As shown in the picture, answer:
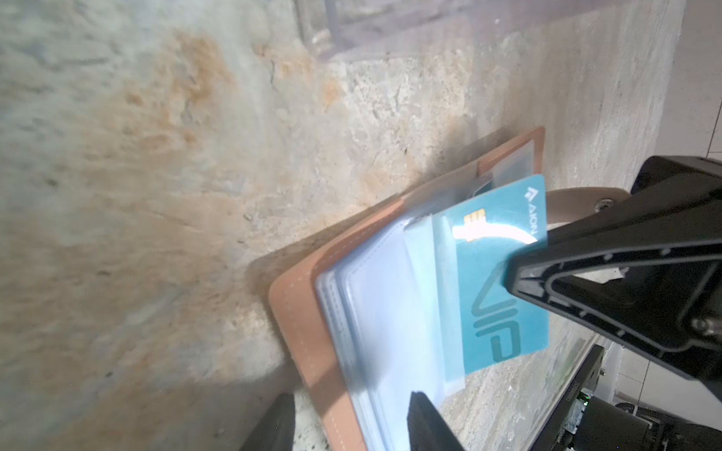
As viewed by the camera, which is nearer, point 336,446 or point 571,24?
point 336,446

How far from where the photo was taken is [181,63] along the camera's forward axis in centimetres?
6.1

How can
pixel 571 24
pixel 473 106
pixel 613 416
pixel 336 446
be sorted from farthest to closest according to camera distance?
1. pixel 613 416
2. pixel 571 24
3. pixel 473 106
4. pixel 336 446

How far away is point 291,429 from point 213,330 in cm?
3.7

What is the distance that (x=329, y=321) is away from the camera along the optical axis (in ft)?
0.315

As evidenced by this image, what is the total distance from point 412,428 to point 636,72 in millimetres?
365

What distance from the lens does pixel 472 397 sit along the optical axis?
183 millimetres

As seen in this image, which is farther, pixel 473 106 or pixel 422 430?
pixel 473 106

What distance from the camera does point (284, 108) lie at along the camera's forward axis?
0.076m

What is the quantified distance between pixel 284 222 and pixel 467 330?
103 mm

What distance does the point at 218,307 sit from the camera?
2.87 inches

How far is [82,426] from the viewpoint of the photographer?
0.192 feet

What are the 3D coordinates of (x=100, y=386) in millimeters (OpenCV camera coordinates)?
(-56, 32, 60)

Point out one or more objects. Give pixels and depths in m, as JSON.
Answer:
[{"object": "open holder", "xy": [301, 323], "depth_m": 0.090}]

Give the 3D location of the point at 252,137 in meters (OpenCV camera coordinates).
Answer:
(-0.027, -0.020, 0.072)

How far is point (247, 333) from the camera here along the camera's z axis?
0.259 feet

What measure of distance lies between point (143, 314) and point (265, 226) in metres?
0.032

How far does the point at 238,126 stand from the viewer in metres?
0.069
